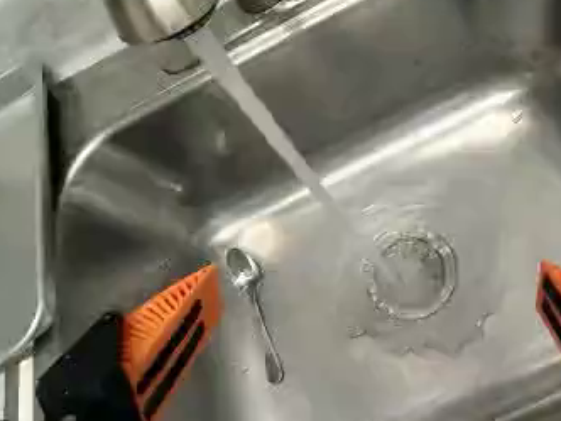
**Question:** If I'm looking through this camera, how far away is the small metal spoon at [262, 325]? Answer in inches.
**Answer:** 20.8

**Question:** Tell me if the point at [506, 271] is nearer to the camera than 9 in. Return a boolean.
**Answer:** false

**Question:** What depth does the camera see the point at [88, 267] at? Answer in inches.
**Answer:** 16.5

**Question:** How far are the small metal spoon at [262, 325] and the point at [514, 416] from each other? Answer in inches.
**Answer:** 11.8

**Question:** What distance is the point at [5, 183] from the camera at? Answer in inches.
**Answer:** 18.8

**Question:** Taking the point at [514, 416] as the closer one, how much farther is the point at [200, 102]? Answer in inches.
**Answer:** 3.4

